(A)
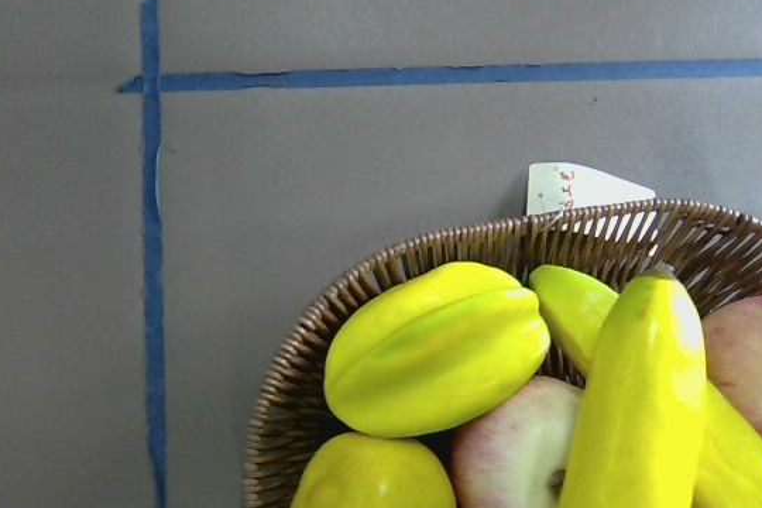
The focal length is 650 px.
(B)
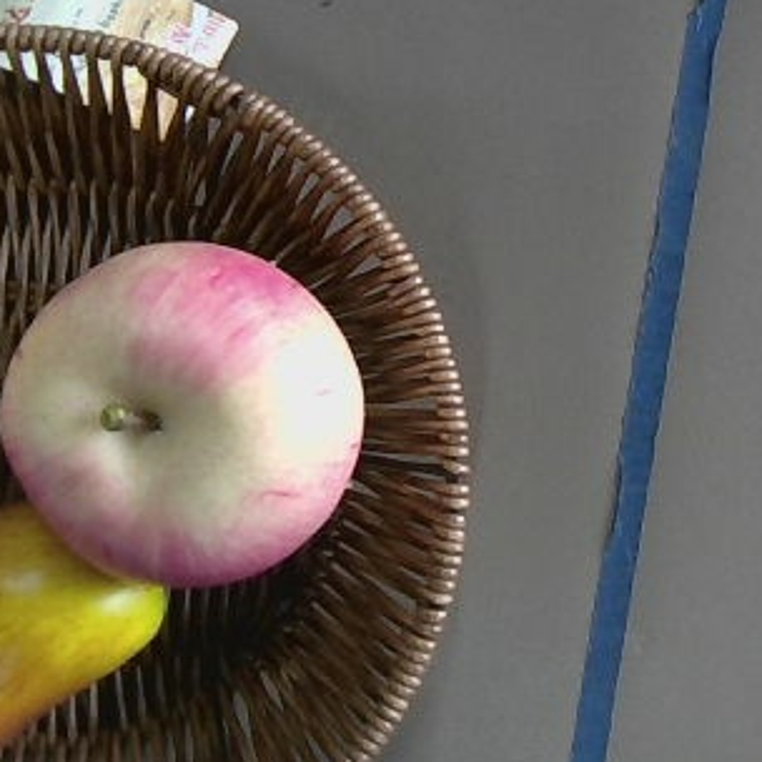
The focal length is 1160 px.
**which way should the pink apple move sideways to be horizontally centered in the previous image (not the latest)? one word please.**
Left

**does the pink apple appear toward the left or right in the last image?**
Left

